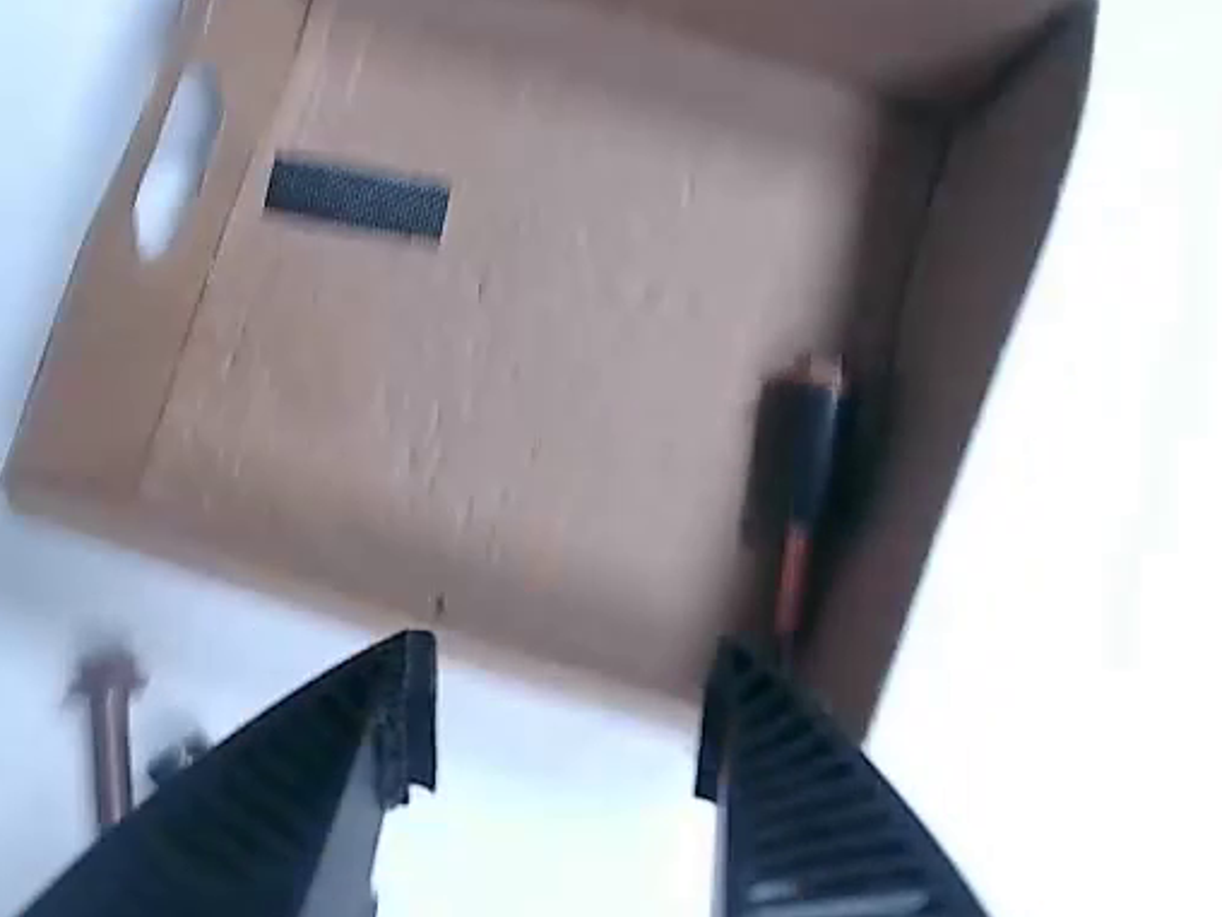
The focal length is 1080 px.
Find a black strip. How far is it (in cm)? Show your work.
Pixel: (328, 191)
Opposite edges: (270, 182), (446, 213)
Size in the image = √((446 - 270)² + (213 - 182)²) = 179 px
Actual size ≈ 4.8 cm
Depth = focal length · actual size / size in the image = 1080 · 4.8 / 179 = 29.0 cm
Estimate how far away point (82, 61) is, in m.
0.295
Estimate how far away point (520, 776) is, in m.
0.283
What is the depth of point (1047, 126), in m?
0.237
